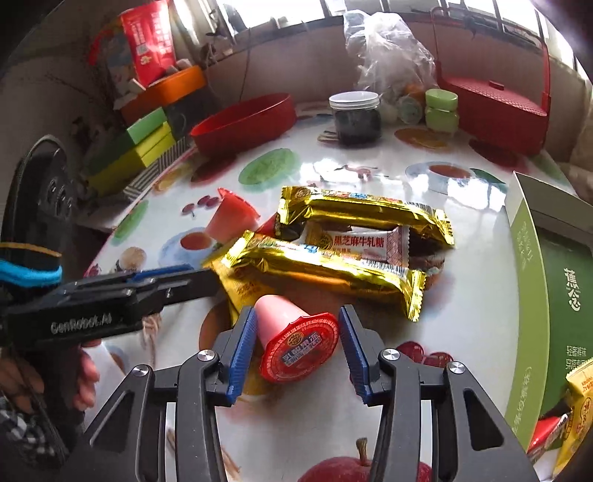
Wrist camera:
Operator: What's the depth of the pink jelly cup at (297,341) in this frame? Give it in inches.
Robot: Somewhere near 4.0 inches.
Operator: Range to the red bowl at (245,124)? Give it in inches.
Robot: 12.5 inches.
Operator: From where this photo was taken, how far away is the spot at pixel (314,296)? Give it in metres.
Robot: About 0.151 metres.
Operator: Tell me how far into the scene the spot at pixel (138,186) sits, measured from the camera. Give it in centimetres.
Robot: 40.9 centimetres.
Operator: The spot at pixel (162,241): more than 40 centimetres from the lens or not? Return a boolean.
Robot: False
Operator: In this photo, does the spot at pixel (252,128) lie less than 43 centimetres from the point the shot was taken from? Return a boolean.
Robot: True
